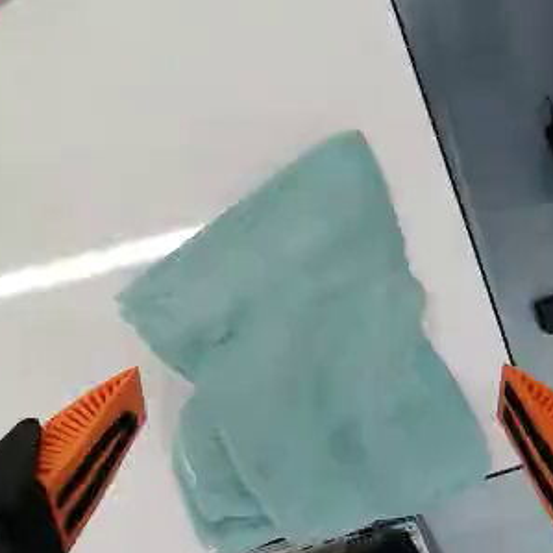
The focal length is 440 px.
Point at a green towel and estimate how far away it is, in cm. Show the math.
Position in the image: (328, 424)
Opposite edges: (232, 207), (356, 526)
Size in pixels = √((356 − 232)² + (526 − 207)²) = 342 px
True size ≈ 21.5 cm
Distance = focal length × true size ÷ size in pixels = 440 × 21.5 ÷ 342 = 27.7 cm
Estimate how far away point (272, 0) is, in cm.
30.8
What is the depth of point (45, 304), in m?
0.302
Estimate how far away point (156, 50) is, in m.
0.308
